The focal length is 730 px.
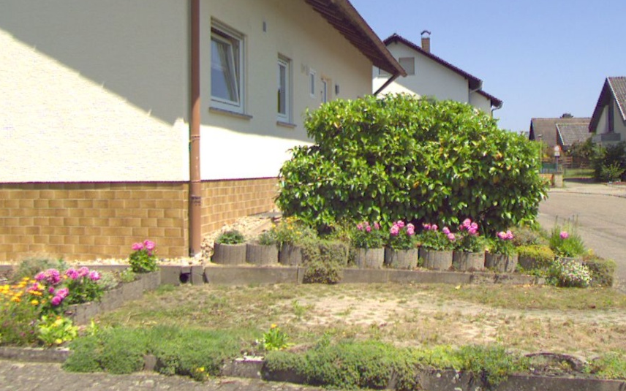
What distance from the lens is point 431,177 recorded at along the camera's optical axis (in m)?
8.70

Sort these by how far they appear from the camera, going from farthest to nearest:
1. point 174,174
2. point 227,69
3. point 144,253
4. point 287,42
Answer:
point 287,42 > point 227,69 > point 174,174 > point 144,253

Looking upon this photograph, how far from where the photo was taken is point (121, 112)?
27.9 feet

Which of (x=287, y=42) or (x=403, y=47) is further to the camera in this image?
(x=403, y=47)

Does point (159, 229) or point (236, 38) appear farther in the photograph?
point (236, 38)

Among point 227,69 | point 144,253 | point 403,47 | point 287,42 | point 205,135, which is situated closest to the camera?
point 144,253

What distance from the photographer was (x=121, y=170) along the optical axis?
27.9 ft

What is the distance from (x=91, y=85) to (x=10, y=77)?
110 cm

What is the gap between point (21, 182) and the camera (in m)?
8.84

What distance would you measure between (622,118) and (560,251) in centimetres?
4583

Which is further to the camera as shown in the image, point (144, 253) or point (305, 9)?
point (305, 9)

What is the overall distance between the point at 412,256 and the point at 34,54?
5.08 metres

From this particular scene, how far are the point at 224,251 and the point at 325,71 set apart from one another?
835cm

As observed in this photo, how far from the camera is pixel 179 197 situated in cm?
839

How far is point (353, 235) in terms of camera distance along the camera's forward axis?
8330mm

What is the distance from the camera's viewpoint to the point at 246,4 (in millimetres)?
10388

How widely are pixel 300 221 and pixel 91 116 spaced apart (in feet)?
8.98

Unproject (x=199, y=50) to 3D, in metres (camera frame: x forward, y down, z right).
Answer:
(8.76, -1.69, -1.38)

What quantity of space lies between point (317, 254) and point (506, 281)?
7.17 ft

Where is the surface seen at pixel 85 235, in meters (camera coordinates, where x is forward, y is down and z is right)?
(8.69, 0.45, -2.70)

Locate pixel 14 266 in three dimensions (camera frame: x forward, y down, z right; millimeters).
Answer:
(7871, 724, -3185)

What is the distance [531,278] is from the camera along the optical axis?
837 cm

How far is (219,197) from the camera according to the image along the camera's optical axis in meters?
9.47
